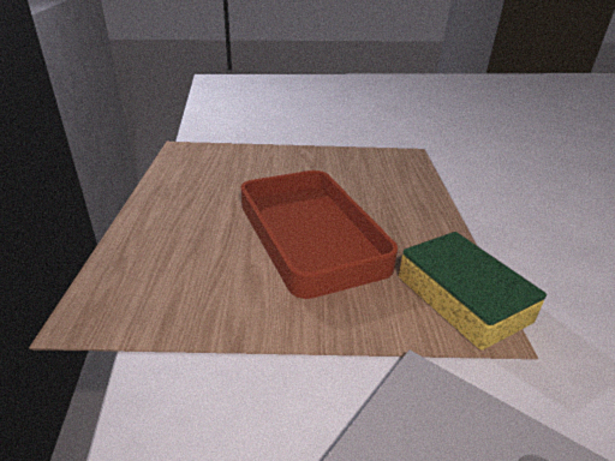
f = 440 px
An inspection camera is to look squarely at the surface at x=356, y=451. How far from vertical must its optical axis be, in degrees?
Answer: 0
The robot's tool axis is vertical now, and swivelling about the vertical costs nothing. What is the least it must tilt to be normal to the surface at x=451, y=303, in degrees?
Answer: 89
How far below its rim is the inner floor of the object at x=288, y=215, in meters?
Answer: 0.024
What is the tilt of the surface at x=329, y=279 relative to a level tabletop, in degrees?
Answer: 90
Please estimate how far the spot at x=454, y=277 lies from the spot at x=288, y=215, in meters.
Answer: 0.214
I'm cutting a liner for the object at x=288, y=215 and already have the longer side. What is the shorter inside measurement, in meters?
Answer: 0.107
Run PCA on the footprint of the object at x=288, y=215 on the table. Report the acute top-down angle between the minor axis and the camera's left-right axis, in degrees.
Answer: 24
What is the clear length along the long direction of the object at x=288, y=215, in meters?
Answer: 0.188
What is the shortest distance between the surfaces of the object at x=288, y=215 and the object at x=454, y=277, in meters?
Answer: 0.006
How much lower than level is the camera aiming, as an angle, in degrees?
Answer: 34
